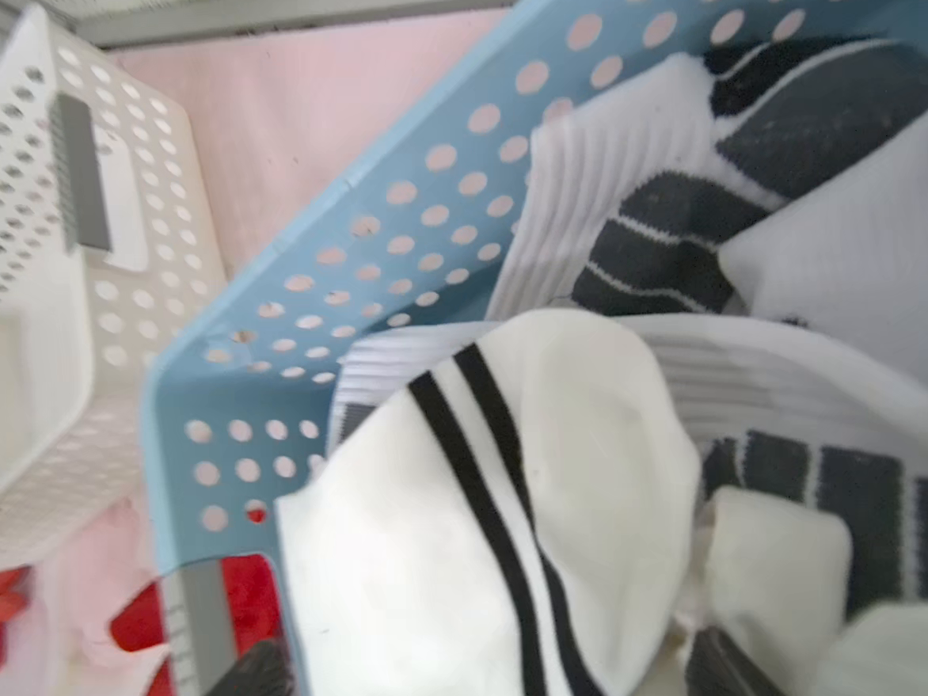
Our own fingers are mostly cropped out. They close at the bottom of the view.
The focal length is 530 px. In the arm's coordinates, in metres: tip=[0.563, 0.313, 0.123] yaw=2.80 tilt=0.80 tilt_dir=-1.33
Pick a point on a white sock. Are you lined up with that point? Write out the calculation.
White sock: pixel (493, 559)
Going straight down, the gripper lands at: (515, 647)
Offset right in the picture ≈ -0.005 m
Offset up in the picture ≈ 0.015 m
Picture right, in the arm's axes = (cos(yaw), sin(yaw)) = (cos(2.80), sin(2.80)) = (-0.942, 0.335)
Picture up, in the arm's axes = (-sin(yaw), cos(yaw)) = (-0.335, -0.942)
Move = offset right * picture right + offset up * picture up = -0.005 * (-0.942, 0.335) + 0.015 * (-0.335, -0.942) = (0.000, -0.016) m
New position = tip + move = (0.563, 0.313) + (0.000, -0.016) = (0.563, 0.297) m
Length of the move = sqrt(0.000^2 + (-0.016)^2) = 0.016 m
Lined up (within 0.02 m)? 0.016 < 0.02, so yes
